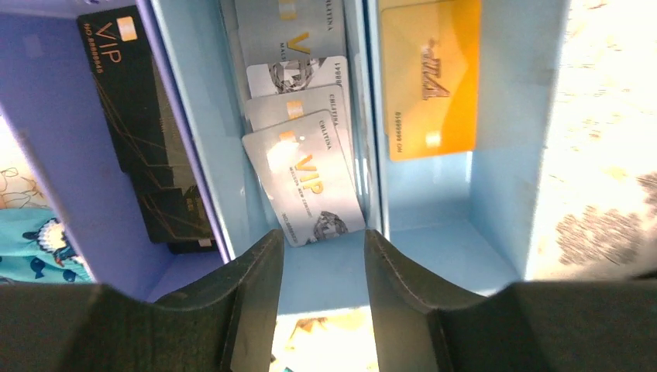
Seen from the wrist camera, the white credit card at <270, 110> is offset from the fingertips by 3.2 cm left.
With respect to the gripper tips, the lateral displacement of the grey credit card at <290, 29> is 1.9 cm left.
